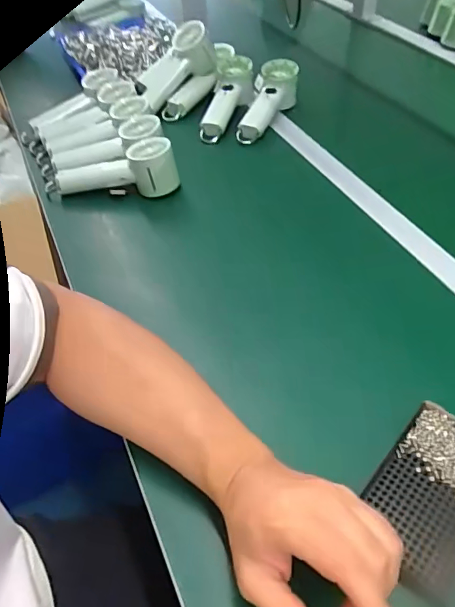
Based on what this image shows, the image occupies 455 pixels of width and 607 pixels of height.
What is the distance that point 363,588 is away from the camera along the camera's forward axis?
0.275 meters

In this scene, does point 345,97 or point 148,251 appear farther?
point 345,97

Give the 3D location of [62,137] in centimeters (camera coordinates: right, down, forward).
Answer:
(-26.1, -26.2, 76.0)

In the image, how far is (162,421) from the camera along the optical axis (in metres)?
0.395

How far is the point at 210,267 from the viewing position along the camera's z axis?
2.328ft

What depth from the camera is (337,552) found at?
28.4cm

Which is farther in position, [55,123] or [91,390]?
[55,123]

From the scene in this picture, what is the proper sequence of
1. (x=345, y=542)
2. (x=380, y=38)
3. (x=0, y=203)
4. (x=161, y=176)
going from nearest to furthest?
(x=345, y=542), (x=161, y=176), (x=0, y=203), (x=380, y=38)

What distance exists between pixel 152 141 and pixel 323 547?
0.559 meters

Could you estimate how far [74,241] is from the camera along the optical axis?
0.721 m

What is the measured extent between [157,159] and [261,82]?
0.291 meters

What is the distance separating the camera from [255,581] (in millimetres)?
314

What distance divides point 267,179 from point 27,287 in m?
0.438

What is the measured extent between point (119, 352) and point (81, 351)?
0.036 metres

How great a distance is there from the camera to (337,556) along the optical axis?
283 millimetres

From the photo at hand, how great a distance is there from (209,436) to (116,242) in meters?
0.423

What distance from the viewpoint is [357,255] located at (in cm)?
63.5

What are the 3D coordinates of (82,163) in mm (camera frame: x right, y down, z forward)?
(-213, -207, 708)

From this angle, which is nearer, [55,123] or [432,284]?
[432,284]

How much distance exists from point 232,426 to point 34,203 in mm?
523

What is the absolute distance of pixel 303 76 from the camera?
3.271 feet

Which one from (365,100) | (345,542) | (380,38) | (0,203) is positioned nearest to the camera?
(345,542)

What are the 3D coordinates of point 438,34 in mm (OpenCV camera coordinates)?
(466, -595, 1063)
